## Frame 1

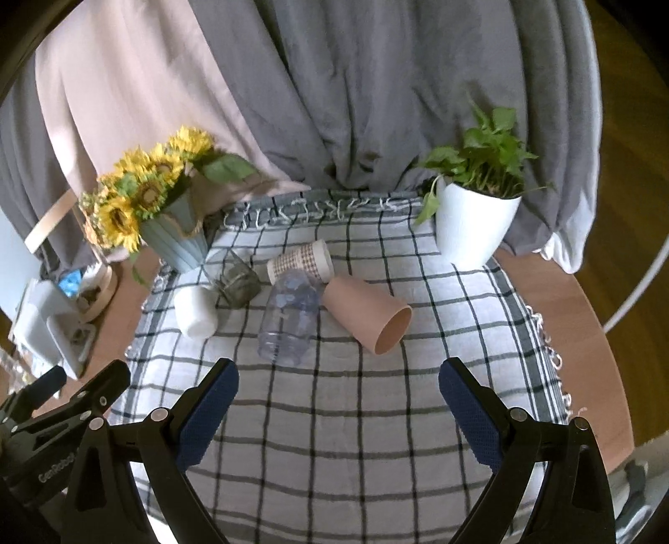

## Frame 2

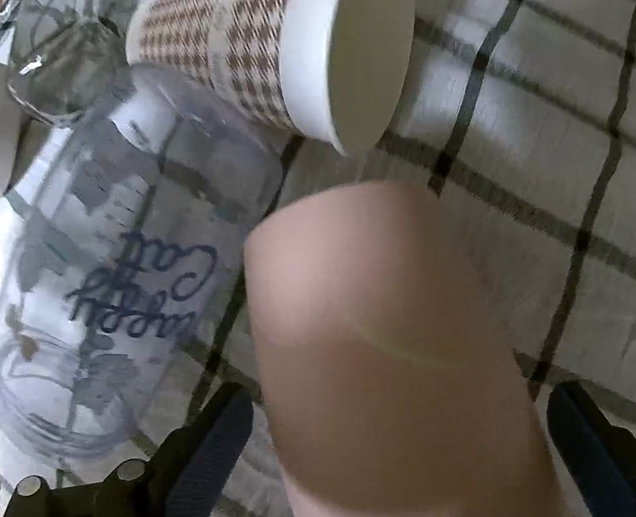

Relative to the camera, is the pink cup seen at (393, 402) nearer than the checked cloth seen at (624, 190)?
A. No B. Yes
B.
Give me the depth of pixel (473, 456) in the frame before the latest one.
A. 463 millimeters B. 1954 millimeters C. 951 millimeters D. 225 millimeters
D.
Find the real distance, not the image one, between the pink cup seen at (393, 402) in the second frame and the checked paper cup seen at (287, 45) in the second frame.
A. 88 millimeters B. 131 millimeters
A.
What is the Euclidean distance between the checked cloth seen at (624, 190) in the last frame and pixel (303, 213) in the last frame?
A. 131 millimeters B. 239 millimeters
A.
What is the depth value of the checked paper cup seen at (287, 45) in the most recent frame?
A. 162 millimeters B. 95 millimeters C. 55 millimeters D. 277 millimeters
B.
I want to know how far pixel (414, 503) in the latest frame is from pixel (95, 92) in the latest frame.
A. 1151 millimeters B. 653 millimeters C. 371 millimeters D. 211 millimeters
D.
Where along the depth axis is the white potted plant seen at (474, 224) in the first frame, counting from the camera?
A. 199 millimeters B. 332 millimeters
B.
